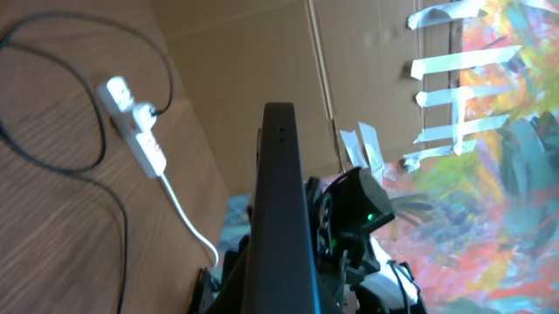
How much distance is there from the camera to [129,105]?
21.43 inches

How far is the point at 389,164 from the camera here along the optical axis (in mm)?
1057

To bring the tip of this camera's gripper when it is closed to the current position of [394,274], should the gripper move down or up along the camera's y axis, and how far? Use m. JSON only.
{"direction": "down", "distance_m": 0.151}

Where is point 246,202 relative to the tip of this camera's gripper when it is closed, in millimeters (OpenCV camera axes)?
(-136, 150, 1061)

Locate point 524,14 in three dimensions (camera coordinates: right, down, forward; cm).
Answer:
(71.2, -41.8, 82.1)

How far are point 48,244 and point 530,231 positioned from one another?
1636 mm

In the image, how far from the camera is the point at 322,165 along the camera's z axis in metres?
1.053

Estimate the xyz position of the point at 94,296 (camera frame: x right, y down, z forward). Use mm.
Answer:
(-263, 197, 397)

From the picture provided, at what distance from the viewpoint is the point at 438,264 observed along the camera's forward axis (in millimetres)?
1309

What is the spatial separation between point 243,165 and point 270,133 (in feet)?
3.129

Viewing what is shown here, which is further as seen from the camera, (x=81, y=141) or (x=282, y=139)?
(x=81, y=141)

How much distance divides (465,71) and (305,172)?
621mm

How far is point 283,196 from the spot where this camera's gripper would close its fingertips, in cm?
2.8

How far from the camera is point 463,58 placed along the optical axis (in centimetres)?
87.8

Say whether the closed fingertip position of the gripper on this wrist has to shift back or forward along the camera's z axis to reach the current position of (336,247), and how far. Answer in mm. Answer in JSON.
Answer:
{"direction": "forward", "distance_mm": 226}

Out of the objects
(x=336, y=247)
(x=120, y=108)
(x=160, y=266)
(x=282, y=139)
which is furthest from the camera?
(x=160, y=266)

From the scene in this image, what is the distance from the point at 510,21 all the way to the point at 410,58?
0.961 ft

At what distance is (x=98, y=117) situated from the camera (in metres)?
0.488

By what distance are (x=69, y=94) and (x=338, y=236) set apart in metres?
0.452

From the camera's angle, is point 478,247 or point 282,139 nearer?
point 282,139

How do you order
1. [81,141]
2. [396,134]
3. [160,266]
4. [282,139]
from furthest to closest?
[396,134] → [160,266] → [81,141] → [282,139]

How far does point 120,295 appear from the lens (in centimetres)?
44.4

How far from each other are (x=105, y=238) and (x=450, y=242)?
4.369ft

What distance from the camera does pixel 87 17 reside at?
521 mm

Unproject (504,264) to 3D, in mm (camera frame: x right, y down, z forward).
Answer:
(1045, 501, 1311)

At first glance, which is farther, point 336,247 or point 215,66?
point 215,66

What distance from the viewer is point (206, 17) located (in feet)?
2.694
